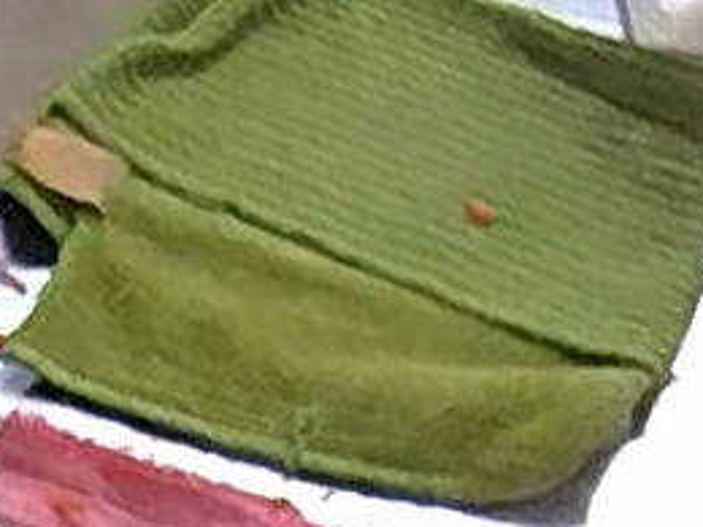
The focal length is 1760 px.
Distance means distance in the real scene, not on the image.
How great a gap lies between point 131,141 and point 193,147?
0.065ft

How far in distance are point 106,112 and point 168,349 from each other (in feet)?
0.307

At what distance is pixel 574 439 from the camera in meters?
0.474

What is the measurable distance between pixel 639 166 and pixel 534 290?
7.8 cm

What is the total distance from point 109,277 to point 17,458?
0.237ft

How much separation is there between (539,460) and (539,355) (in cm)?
4.4

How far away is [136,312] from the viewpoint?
0.493 metres

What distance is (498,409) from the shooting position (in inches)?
19.09

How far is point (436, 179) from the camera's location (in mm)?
561

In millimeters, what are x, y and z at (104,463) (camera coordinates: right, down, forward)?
(-63, 51, 447)

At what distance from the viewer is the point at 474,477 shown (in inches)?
18.51

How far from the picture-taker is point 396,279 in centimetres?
52.3

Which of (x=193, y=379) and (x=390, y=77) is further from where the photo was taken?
(x=390, y=77)

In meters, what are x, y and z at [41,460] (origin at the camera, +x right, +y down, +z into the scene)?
(-0.080, 0.051, 0.448)

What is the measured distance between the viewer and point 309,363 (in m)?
0.494

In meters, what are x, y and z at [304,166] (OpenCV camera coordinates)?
(-0.015, -0.030, 0.553)

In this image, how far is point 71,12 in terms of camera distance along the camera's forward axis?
78.60 inches

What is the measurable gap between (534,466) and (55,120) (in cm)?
18.2

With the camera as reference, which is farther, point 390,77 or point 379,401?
point 390,77

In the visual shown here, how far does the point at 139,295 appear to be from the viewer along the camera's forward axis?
1.632 feet
